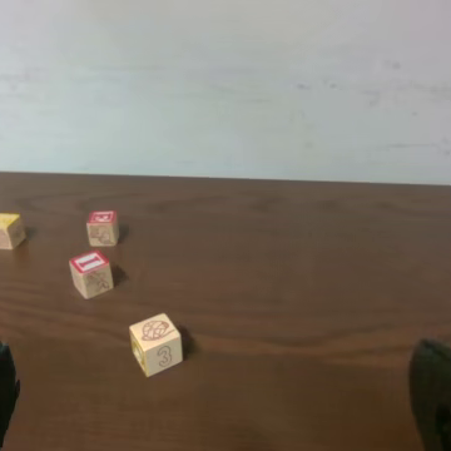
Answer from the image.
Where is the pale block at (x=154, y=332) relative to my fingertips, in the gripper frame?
Left 3.9 centimeters, then down 12.9 centimeters, then forward 17.1 centimeters.

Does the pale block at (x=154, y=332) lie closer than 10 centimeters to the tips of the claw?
No.

